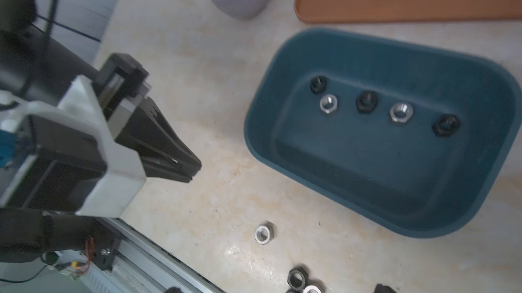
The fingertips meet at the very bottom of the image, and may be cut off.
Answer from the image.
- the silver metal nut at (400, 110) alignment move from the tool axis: Right: 14.6 centimetres / up: 4.6 centimetres.
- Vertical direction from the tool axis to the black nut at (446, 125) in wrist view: Up.
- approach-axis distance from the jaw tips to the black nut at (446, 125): 16.1 centimetres.
